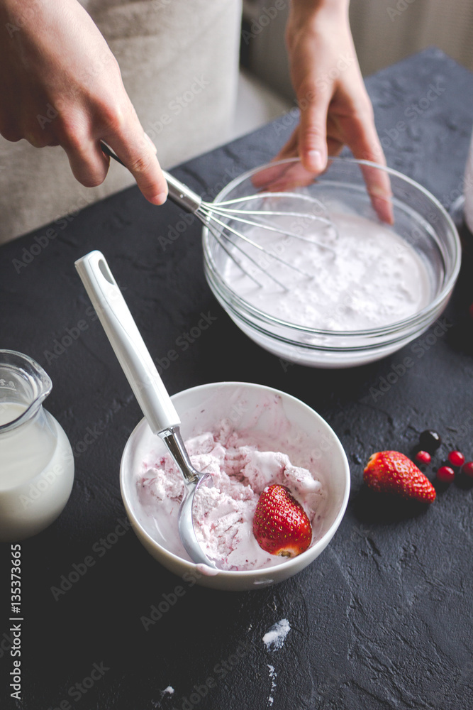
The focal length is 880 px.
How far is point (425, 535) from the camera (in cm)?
54.0
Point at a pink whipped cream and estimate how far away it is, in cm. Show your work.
Position in the image: (225, 495)
Opposite edges: (138, 494), (325, 497)
Apparent span = √((325 - 138)² + (497 - 494)²) = 187 px
Actual span ≈ 10.9 cm
Depth = focal length × actual span / apparent span = 880 × 10.9 / 187 = 51.3 cm
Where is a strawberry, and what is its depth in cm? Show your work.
Position in the image: (281, 523)
Opposite edges: (267, 488), (294, 556)
Apparent span = √((294 - 267)² + (556 - 488)²) = 73 px
Actual span ≈ 4.1 cm
Depth = focal length × actual span / apparent span = 880 × 4.1 / 73 = 49.4 cm
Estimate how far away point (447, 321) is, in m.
0.645
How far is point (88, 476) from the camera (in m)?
0.559
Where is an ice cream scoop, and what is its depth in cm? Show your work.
Position in the image: (143, 383)
Opposite edges: (92, 251), (213, 566)
Apparent span = √((213 - 92)² + (566 - 251)²) = 337 px
Actual span ≈ 19.0 cm
Depth = focal length × actual span / apparent span = 880 × 19.0 / 337 = 49.6 cm
